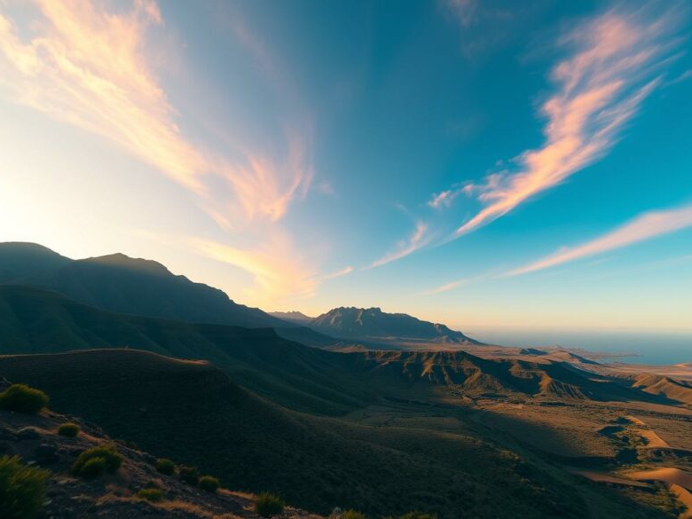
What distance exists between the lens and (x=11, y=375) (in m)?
33.0

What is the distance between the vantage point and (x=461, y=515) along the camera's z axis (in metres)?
32.4

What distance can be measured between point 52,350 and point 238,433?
73179 millimetres

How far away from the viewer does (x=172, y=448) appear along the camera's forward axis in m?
28.2

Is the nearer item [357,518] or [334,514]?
[357,518]

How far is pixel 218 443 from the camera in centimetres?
3088

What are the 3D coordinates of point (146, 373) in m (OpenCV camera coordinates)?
(-26.64, 15.39, 38.67)

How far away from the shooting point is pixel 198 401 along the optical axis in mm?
37083

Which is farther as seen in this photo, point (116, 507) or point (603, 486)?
point (603, 486)

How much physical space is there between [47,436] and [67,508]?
5.75m

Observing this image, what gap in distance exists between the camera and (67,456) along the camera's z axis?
12092mm

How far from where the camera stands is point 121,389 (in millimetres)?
34963

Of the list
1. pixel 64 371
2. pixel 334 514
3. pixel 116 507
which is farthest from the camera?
pixel 64 371

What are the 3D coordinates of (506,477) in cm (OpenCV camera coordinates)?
(2176, 3094, 4661)

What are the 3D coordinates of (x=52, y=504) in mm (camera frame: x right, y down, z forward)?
(-9337, 7809, 8907)

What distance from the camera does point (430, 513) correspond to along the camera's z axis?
1232 inches

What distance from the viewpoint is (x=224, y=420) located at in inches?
1384

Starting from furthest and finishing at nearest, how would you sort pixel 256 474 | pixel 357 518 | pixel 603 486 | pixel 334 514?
pixel 603 486, pixel 256 474, pixel 334 514, pixel 357 518

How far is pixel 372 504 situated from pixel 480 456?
30776mm

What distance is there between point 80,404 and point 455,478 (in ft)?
145

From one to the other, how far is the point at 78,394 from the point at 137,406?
7230 millimetres

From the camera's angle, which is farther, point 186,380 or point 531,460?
point 531,460

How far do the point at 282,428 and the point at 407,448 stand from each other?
22356mm
